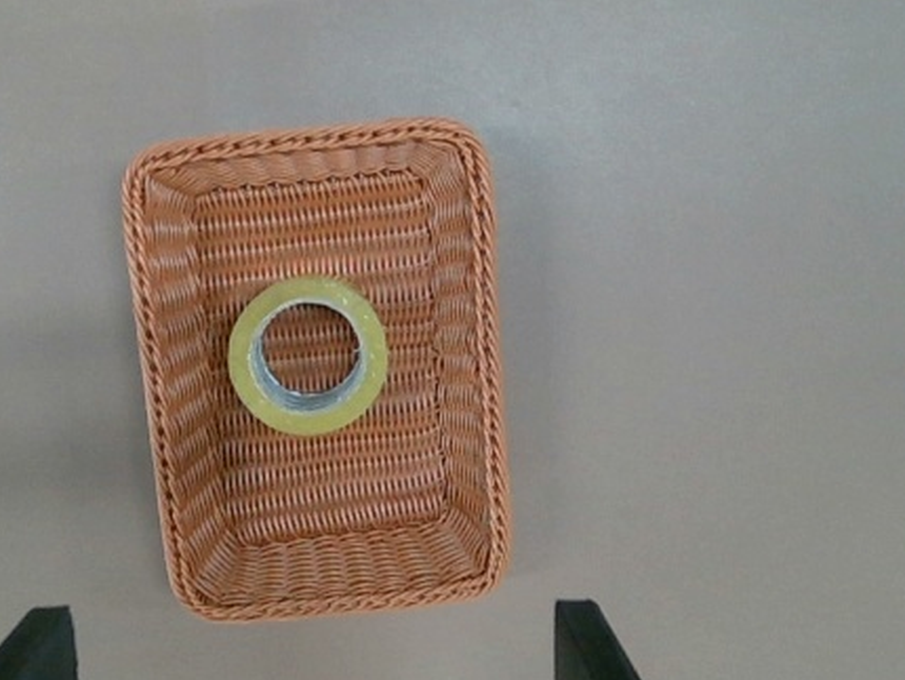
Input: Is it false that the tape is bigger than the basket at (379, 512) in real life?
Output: yes
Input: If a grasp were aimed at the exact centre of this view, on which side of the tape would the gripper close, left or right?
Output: right
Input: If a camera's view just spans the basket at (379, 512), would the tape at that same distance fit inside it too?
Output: yes
